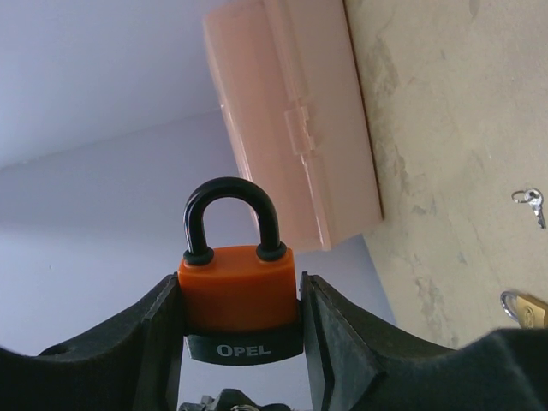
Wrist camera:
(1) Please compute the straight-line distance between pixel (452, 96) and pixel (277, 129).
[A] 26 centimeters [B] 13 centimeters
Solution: A
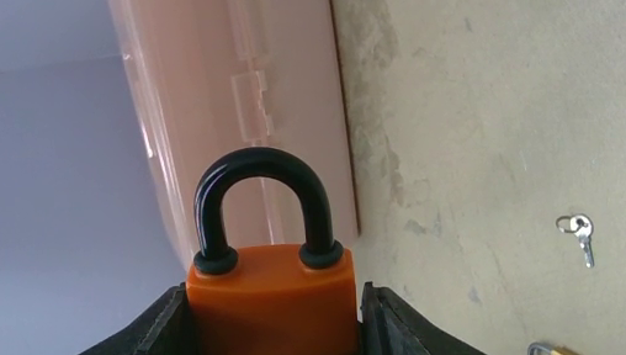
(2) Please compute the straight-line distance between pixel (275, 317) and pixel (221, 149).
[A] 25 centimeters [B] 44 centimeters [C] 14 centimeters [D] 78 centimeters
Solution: B
